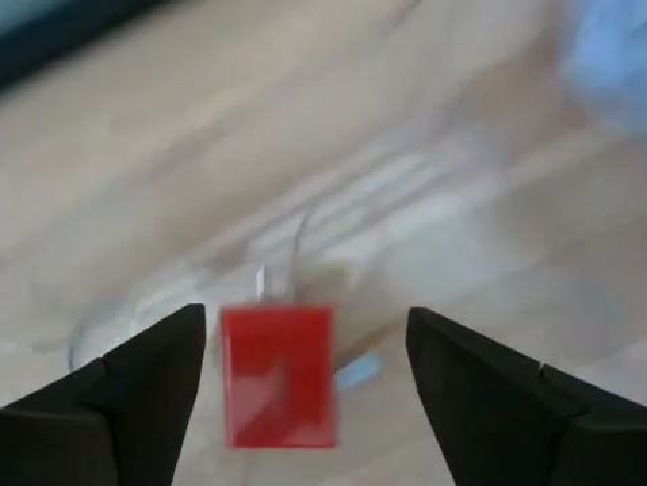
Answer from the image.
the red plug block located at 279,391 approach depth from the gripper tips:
46 millimeters.
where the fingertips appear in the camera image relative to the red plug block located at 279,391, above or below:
Above.
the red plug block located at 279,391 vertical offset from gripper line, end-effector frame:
Down: 56 millimeters.
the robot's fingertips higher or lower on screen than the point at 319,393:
Higher.
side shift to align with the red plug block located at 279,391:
Left: 4 millimeters.
